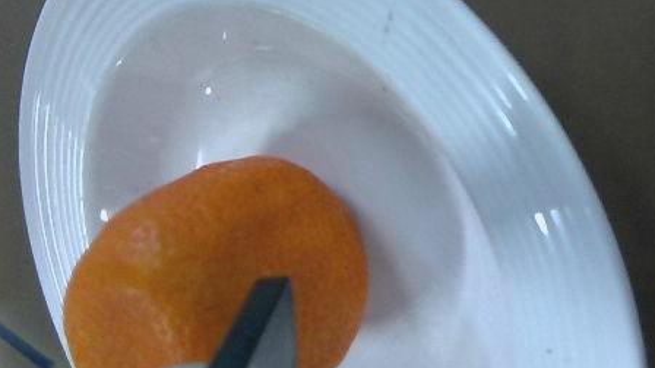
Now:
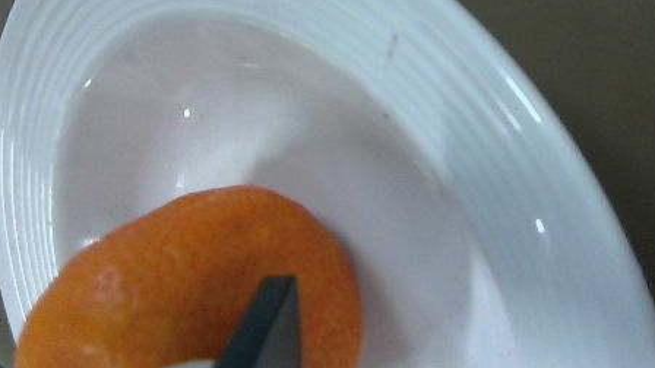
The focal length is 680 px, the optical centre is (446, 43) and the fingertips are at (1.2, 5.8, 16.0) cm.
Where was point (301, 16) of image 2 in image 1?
[308, 1]
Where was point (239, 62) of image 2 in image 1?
[253, 44]
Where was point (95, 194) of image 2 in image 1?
[122, 172]
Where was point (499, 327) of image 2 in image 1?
[489, 273]
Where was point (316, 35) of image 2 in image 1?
[321, 17]
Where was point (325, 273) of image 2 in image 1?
[334, 229]
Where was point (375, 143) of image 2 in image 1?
[376, 114]
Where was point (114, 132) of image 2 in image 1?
[140, 112]
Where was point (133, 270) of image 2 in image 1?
[168, 224]
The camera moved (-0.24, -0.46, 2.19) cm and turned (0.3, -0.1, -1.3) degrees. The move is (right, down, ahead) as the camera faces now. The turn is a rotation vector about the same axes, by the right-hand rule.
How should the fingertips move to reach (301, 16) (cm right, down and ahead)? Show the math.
Match in image 1: (308, 1)
Lens distortion: small, but the parallax is too slight for a reliable depth
Estimated depth: about 14.3 cm
Right of the camera = (x - centre x) * depth / focal length = (301 - 446) * 14.3 / 680 = -3.0 cm
Down from the camera = (y - centre y) * depth / focal length = (16 - 43) * 14.3 / 680 = -0.6 cm
Offset = (right, down, depth) - fingertips = (-3.0, -0.6, 14.3) - (1.2, 5.8, 16.0) = (-4.2, -6.4, -1.7) cm
Between the fingers? no
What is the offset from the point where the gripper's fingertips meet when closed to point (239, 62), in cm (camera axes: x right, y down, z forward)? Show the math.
Match in image 1: (253, 44)
Lens distortion: small
With the camera's turn undone = (253, 44) rotated by (-0.3, 0.1, 1.3) degrees = (254, 43)
Shift in y = 43 - 62 = -19 px
Pixels from centre = 43 - 43 = 0 px
Depth = (focal length * move down - pixels from centre * move ahead) / shift = (680 * (-0.46) - 0 * 2.19) / (-19) = (-312.8 - 0) / (-19) = -312.8 / (-19) = 16.5 cm
Right of the camera = (x - centre x) * depth / focal length = (239 - 446) * 16.5 / 680 = -5.0 cm
Down from the camera = (y - centre y) * depth / focal length = (62 - 43) * 16.5 / 680 = 0.5 cm
Offset = (right, down, depth) - fingertips = (-5.0, 0.5, 16.5) - (1.2, 5.8, 16.0) = (-6.2, -5.3, 0.5) cm
Between the fingers? no
